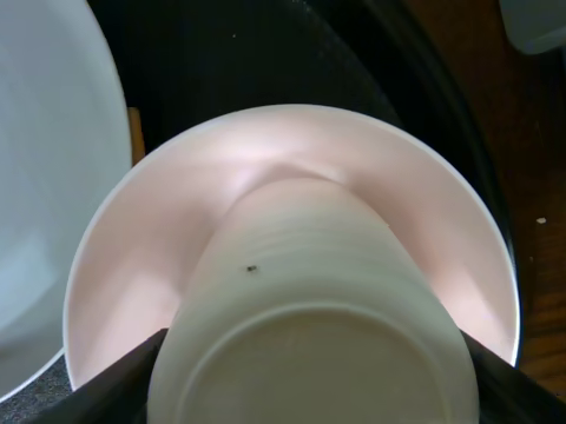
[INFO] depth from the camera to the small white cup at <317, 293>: 65 mm
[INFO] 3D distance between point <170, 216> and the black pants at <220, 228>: not found
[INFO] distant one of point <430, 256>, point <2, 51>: point <2, 51>
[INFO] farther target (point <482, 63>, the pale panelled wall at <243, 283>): no pale panelled wall visible
